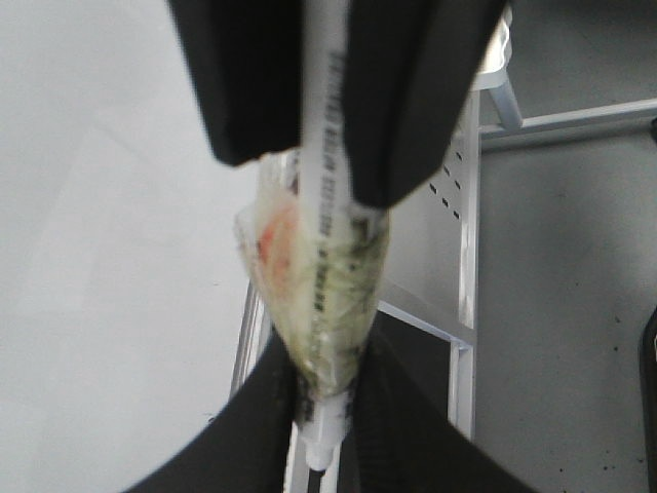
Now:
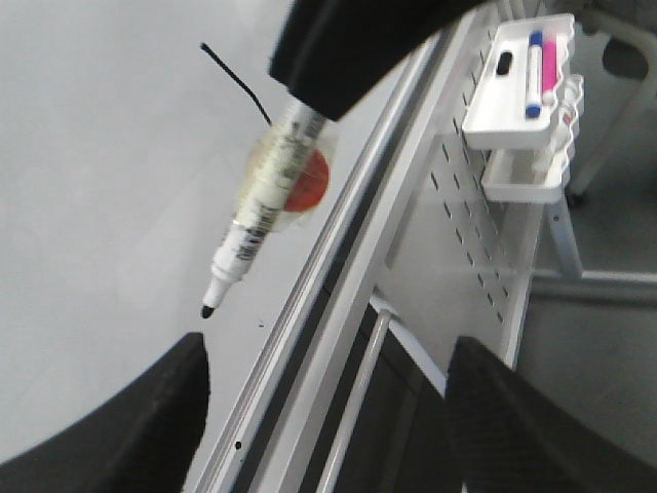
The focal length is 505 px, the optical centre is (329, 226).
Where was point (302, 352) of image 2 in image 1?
hidden
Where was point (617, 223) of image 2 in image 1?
[551, 57]
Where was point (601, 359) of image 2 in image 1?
[551, 205]
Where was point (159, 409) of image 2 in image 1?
on the gripper
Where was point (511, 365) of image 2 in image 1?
[474, 254]
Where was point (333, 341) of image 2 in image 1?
hidden
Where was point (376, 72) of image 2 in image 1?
moved
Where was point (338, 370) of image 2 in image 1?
hidden
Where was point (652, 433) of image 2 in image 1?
[608, 265]
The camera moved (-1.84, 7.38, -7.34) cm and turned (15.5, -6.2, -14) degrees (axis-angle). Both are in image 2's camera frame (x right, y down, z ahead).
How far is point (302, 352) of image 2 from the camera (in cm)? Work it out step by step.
Same point in image 1: hidden, so can't triangulate
Depth by eye ≈ 30.3 cm
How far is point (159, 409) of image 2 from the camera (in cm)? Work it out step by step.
Same point in image 1: it moves with the camera, so can't triangulate
Depth by eye ≈ 8.3 cm
